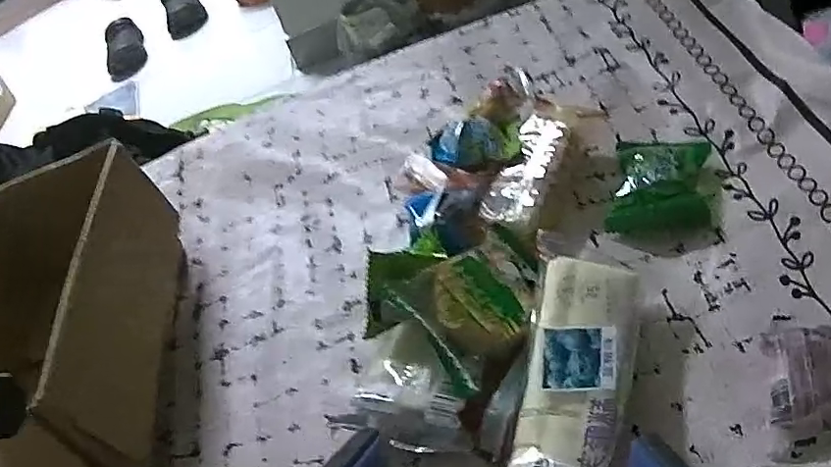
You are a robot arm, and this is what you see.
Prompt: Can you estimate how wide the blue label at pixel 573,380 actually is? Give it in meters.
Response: 0.031m

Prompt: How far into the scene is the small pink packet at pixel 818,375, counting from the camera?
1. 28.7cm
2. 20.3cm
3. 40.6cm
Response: 1.

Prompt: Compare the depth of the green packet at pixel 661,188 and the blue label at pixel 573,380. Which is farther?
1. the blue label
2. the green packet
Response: 2.

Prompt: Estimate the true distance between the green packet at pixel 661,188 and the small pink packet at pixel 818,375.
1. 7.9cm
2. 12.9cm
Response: 2.

